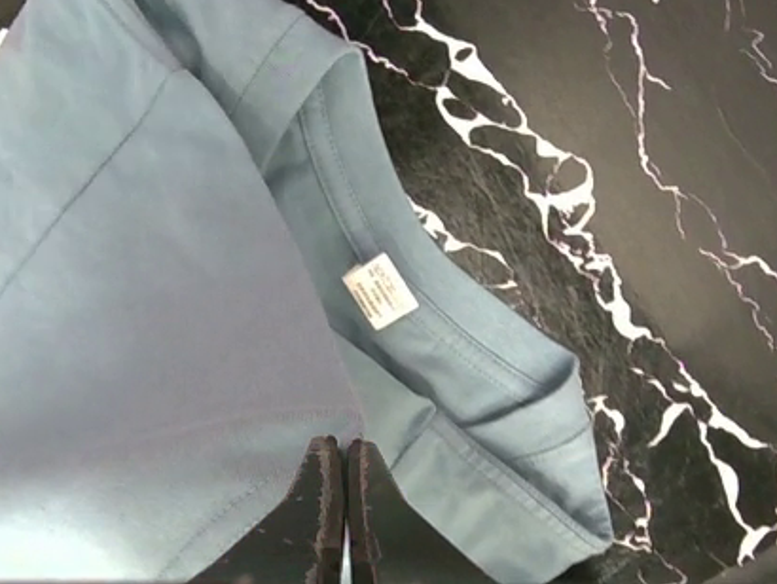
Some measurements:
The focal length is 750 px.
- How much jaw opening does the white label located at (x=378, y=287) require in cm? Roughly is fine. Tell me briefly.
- 2 cm wide.
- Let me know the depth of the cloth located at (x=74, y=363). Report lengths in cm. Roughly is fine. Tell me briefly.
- Roughly 26 cm from the viewpoint.
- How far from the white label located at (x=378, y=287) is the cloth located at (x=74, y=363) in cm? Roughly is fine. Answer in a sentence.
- The distance is about 12 cm.
